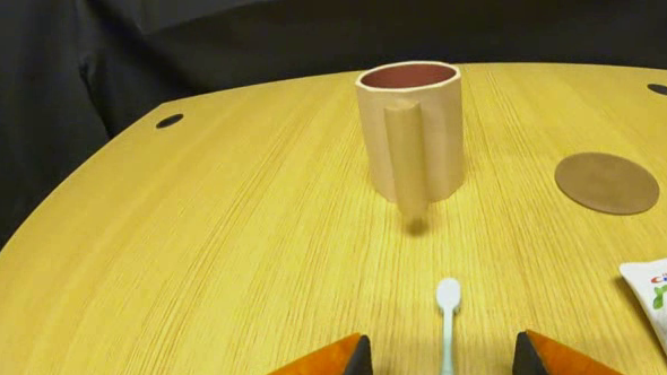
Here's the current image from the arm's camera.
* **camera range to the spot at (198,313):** 205 mm.
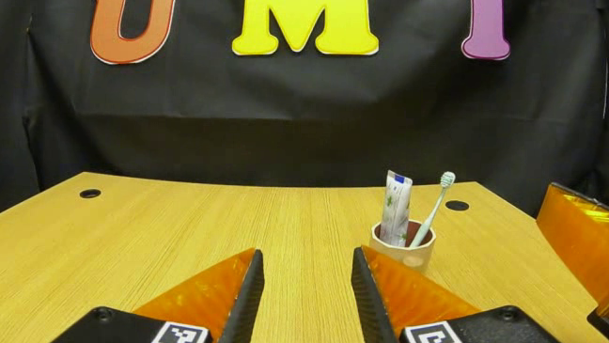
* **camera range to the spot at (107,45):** 487 mm.
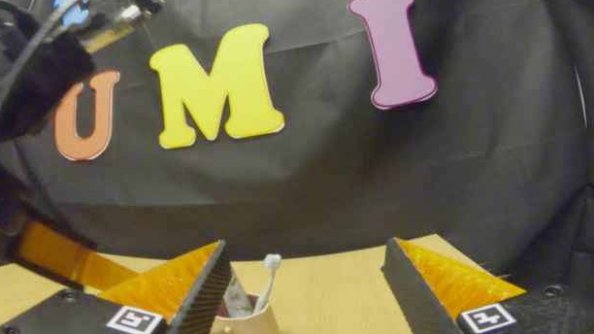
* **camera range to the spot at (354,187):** 695 mm.
